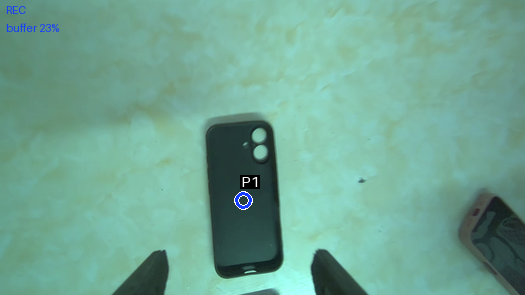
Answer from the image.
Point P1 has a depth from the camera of 22.6 cm.
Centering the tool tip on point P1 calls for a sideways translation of 0.8 cm right.
